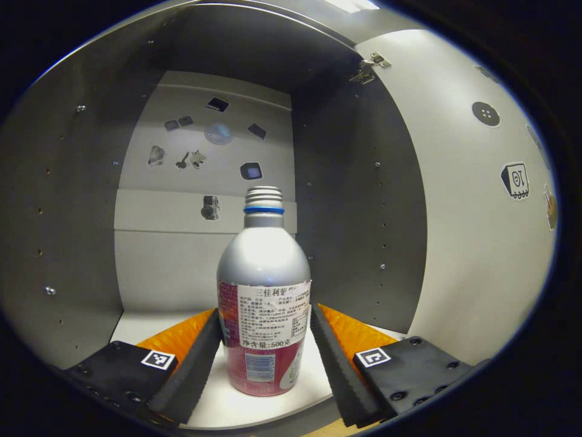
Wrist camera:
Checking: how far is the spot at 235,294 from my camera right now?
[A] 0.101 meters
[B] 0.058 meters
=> A
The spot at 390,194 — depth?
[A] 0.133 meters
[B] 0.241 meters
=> B
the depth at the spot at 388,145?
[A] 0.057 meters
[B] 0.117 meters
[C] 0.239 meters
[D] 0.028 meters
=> C
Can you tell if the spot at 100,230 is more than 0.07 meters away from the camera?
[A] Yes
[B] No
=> A
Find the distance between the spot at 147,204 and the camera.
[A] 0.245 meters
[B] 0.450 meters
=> A
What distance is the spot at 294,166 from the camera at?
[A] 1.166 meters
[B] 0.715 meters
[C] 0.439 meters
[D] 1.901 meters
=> C
